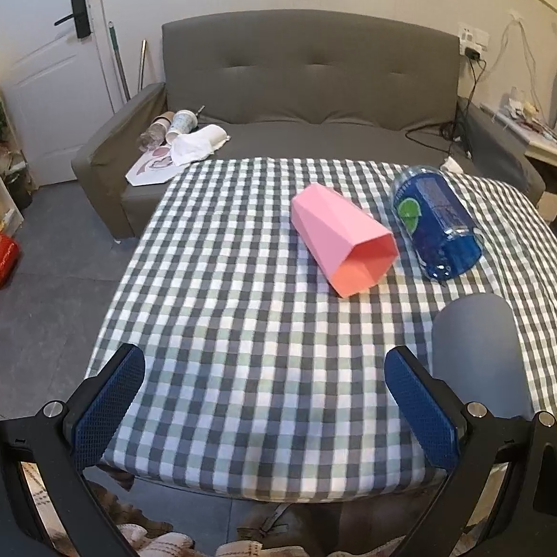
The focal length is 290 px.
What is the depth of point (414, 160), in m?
0.797
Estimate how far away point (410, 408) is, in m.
0.082
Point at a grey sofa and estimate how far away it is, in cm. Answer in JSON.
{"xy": [303, 94], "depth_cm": 93.7}
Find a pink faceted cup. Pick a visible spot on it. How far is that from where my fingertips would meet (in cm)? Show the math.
Where the fingertips would meet: at (263, 340), depth ≈ 13.1 cm
Pink faceted cup: at (344, 244), depth ≈ 20.8 cm
Ahead = object depth − fingertip depth = 20.8 − 13.1 = 7.7 cm
Right of the fingertips ≈ 5.9 cm
Down from the fingertips ≈ -4.9 cm
Distance = √(ahead² + right² + down²) = √(7.7² + 5.9² + (-4.9)²) = 10.9 cm
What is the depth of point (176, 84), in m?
0.945
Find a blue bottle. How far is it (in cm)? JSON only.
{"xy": [437, 228], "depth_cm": 21.6}
